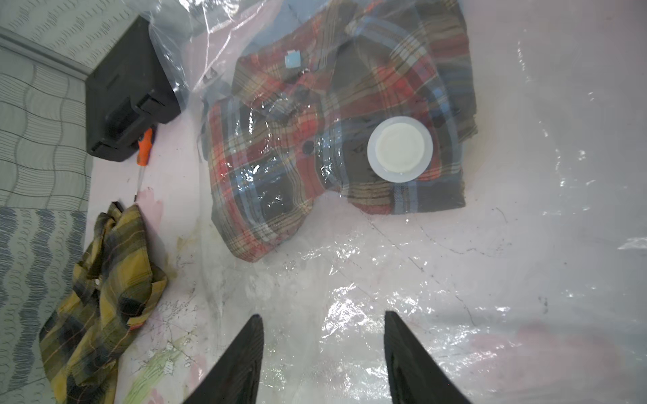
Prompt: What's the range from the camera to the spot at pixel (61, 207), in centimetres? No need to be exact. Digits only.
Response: 55

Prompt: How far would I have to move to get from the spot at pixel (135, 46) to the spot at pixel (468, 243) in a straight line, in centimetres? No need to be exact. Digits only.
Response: 60

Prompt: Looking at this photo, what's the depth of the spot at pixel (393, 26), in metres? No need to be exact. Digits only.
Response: 0.21

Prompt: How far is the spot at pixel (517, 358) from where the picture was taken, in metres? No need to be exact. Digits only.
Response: 0.20

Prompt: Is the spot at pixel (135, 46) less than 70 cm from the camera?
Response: yep

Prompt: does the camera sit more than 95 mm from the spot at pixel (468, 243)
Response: yep

